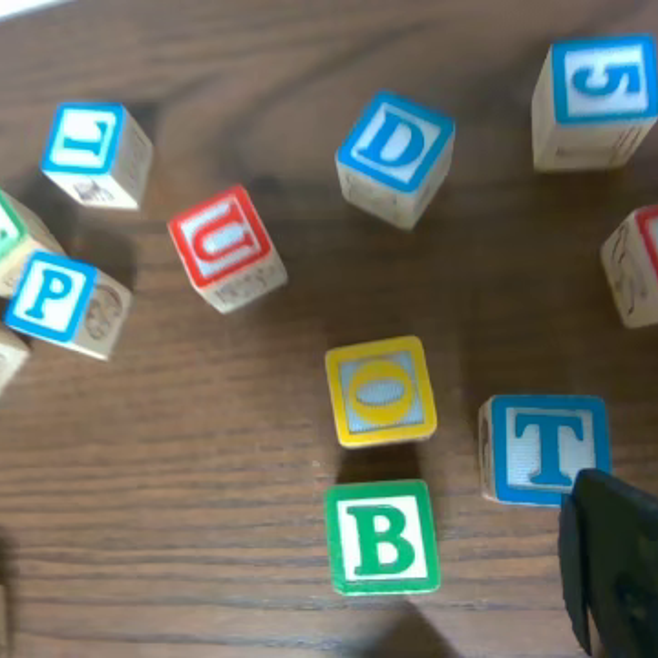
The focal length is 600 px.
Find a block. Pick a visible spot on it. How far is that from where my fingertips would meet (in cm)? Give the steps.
Where the fingertips would meet: at (247, 544), depth ≈ 9.5 cm
Block: at (393, 158), depth ≈ 19.6 cm
Ahead = object depth - fingertip depth = 19.6 - 9.5 = 10.1 cm
Right of the fingertips ≈ 4.8 cm
Down from the fingertips ≈ -9.0 cm
Straight-line distance = sqrt(ahead^2 + right^2 + down^2) = sqrt(10.1^2 + 4.8^2 + (-9.0)^2) = 14.4 cm
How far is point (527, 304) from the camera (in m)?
0.203
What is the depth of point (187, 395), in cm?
22.5
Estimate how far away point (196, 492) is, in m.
0.216
